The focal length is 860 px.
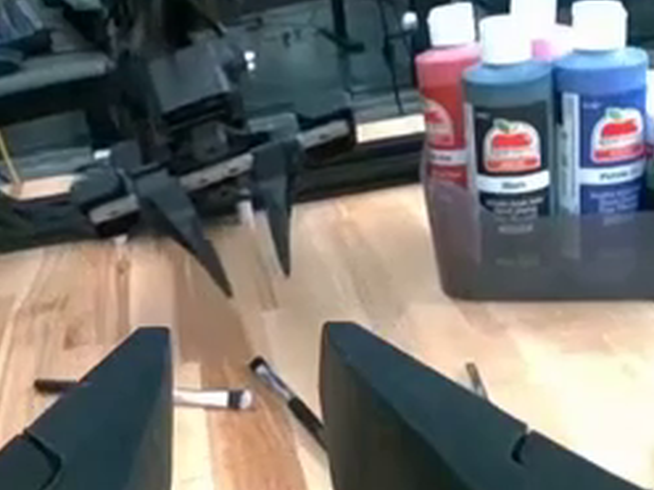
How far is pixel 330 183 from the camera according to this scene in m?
0.734

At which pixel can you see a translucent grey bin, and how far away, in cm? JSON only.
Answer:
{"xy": [610, 235], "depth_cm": 52.0}

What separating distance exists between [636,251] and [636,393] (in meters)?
0.097

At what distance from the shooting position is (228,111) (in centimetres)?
51.1

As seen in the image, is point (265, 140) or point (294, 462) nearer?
point (294, 462)

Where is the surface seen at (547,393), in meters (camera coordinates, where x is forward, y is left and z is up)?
(0.463, -0.108, -0.075)

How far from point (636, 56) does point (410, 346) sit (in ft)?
0.671

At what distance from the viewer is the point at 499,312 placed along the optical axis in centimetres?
54.0

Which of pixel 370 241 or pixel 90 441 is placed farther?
pixel 370 241

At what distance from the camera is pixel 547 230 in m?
0.523

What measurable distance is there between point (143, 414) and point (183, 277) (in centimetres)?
55.1

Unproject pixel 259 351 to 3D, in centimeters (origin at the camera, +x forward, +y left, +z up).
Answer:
(52.0, 4.2, -6.4)

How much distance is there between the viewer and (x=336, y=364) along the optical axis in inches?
3.87

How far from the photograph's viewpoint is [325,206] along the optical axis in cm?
71.9

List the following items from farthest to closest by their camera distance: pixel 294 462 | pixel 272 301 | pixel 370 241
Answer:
pixel 370 241, pixel 272 301, pixel 294 462

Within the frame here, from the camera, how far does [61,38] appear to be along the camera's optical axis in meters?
1.134

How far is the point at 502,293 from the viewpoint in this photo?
0.547m

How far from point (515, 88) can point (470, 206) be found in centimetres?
7.5
